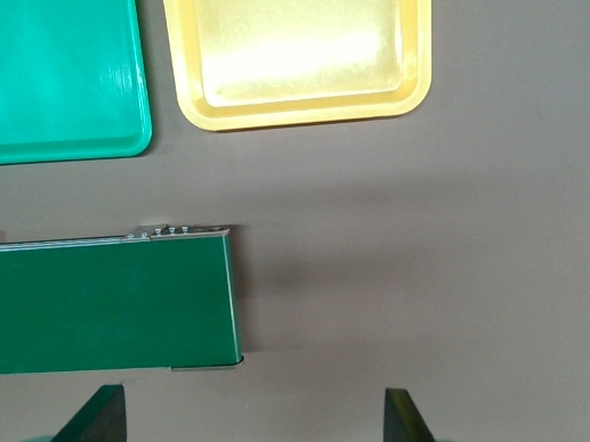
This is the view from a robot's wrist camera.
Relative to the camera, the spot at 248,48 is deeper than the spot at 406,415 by 35.6 centimeters.
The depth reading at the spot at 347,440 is 58.8 centimeters.
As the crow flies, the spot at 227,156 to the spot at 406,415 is 41.9 centimeters.
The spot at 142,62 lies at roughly 47.2 centimeters from the camera.
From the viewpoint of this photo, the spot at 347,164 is 50.7 centimeters away.
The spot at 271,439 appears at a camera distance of 59.1 centimeters.
